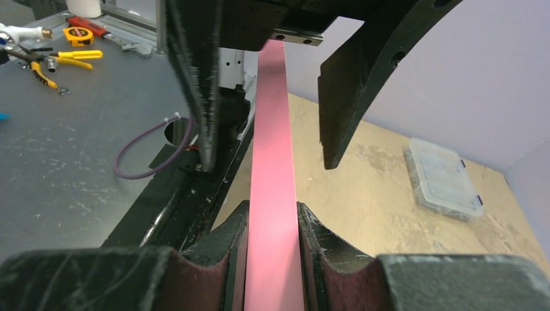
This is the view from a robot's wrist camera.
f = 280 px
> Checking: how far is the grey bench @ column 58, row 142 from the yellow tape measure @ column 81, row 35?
About 349 millimeters apart.
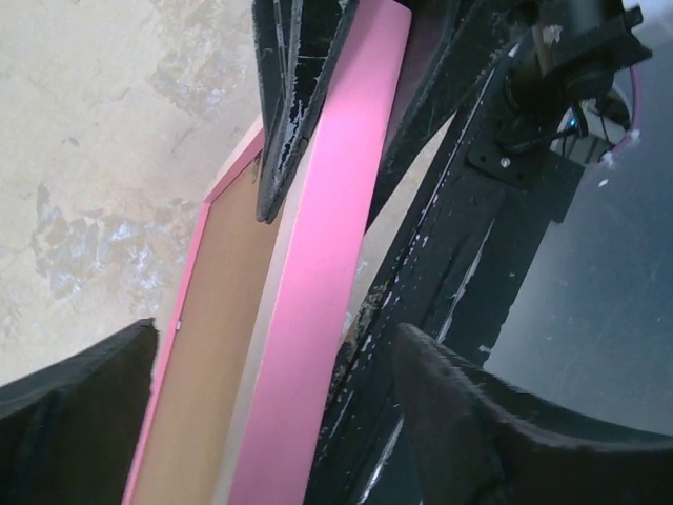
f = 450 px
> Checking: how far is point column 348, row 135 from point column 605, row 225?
About 434 millimeters apart.
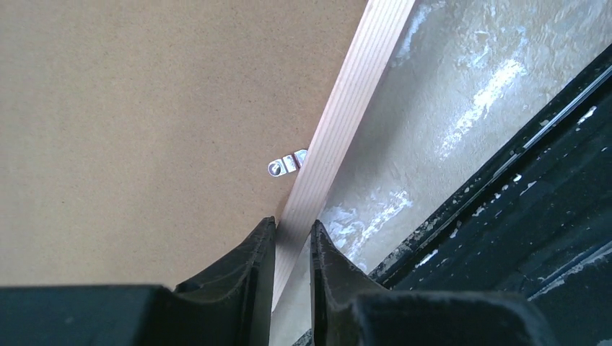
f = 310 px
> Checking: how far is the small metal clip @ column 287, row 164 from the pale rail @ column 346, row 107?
About 56 millimeters apart.
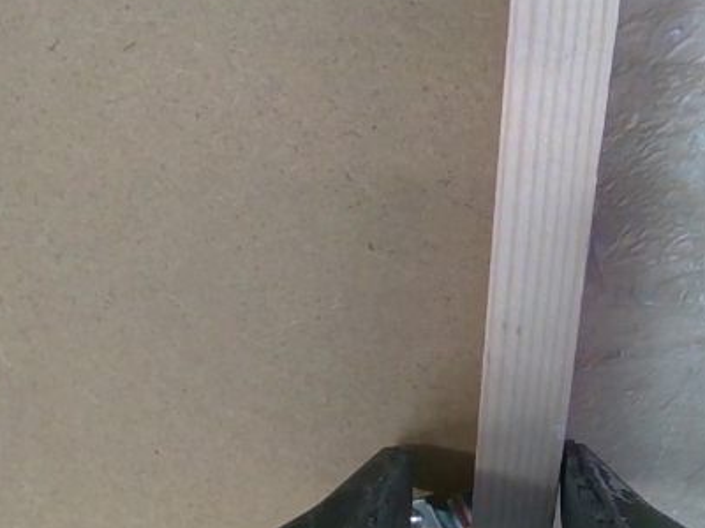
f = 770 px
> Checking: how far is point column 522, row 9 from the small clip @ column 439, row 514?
About 98 millimeters apart.
